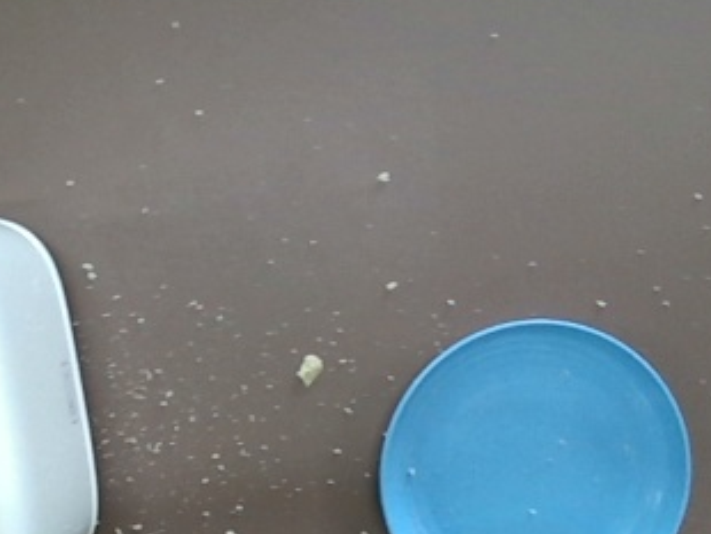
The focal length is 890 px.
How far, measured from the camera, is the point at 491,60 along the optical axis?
593 mm

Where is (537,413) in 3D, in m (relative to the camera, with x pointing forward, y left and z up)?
(0.579, -0.117, -0.096)

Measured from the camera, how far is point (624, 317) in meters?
0.595

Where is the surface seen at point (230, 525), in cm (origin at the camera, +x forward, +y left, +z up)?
(56.7, 8.2, -17.1)

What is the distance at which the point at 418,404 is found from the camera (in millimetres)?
566

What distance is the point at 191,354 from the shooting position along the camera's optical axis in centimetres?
56.9

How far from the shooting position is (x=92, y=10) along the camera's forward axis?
0.571 metres

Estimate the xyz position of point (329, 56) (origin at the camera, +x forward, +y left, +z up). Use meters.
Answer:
(0.584, 0.018, 0.132)

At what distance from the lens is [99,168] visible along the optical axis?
568 millimetres

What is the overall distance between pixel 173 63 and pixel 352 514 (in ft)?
1.028

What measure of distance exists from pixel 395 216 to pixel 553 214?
10.2cm

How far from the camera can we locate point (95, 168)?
56.8cm

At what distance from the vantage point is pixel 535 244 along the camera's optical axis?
1.940 ft

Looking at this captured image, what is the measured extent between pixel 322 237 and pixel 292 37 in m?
0.127

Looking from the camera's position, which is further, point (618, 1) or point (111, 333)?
point (618, 1)

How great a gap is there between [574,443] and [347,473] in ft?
0.487

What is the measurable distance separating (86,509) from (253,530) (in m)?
0.113

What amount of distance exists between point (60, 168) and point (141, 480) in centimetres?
20.8

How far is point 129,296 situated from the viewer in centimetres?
56.7
